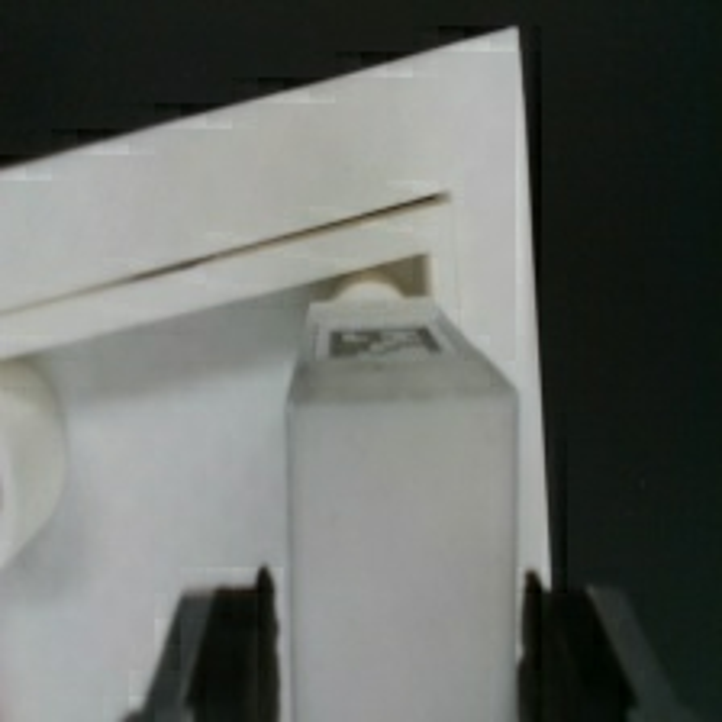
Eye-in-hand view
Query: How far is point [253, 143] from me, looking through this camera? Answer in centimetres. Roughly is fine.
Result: 13
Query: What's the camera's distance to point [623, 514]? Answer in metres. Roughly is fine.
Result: 0.17
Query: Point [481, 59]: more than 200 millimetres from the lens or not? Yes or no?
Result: no
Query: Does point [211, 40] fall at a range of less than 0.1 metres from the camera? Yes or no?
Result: no
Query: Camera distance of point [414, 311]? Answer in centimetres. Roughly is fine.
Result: 12
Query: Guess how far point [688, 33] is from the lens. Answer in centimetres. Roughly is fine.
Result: 16
